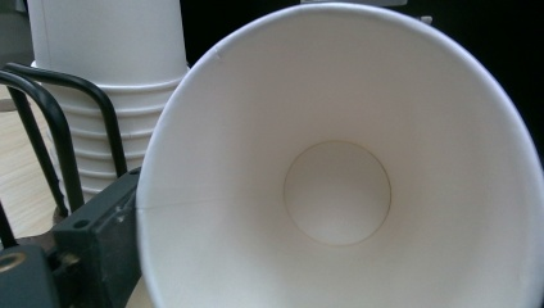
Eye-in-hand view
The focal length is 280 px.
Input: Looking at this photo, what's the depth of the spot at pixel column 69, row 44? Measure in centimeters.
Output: 13.6 centimeters
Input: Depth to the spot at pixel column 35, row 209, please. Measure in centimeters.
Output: 22.3 centimeters
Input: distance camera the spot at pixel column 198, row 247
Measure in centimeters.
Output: 7.7 centimeters
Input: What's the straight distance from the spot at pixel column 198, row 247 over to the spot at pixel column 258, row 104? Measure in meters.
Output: 0.047 meters
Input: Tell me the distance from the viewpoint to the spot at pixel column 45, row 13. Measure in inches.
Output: 5.2 inches
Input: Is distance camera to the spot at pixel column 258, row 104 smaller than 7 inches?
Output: yep
